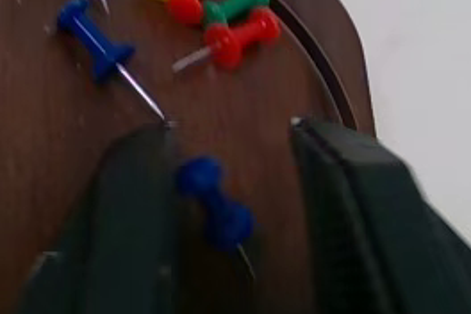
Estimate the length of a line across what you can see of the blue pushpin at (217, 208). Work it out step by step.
Real span ≈ 1.8 cm
Endpoints: (186, 161), (247, 253)
Apparent span = √((247 − 186)² + (253 − 161)²) = 110 px
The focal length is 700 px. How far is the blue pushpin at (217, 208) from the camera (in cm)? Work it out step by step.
Distance from the camera = focal length × real span ÷ apparent span = 700 × 1.8 ÷ 110 = 11.5 cm
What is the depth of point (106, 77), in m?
0.12
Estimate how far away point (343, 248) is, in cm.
7.4
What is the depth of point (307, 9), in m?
0.14
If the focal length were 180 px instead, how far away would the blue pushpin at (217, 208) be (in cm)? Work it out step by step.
Distance from the camera = focal length × real span ÷ apparent span = 180 × 1.8 ÷ 110 = 2.9 cm
